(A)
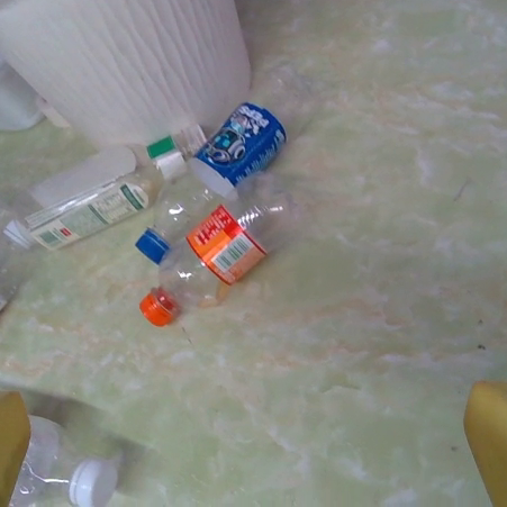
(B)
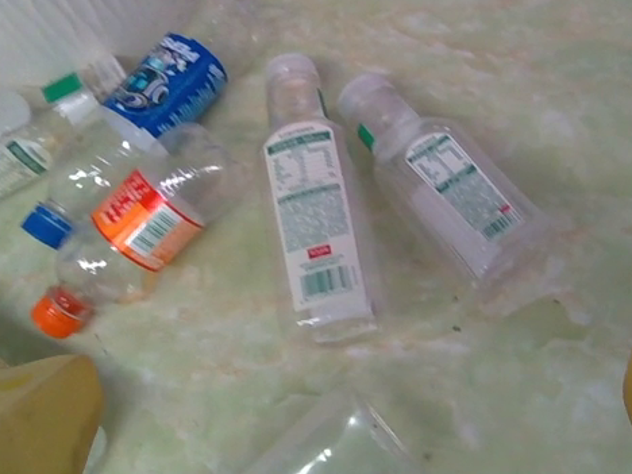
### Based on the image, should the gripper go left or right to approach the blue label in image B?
Left.

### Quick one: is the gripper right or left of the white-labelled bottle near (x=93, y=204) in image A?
Right.

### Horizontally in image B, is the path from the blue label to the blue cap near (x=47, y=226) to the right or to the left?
Left.

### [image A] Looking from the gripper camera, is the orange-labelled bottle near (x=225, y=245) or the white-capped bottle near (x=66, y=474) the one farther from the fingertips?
The white-capped bottle.

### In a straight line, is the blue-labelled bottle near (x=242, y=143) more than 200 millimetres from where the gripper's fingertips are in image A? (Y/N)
Y.

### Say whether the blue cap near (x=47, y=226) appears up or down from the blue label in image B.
Down.

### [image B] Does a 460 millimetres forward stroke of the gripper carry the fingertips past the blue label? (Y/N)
Y.

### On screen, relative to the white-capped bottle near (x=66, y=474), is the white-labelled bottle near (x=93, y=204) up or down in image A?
Up.

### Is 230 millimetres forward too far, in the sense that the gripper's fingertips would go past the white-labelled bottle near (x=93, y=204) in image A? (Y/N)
N.

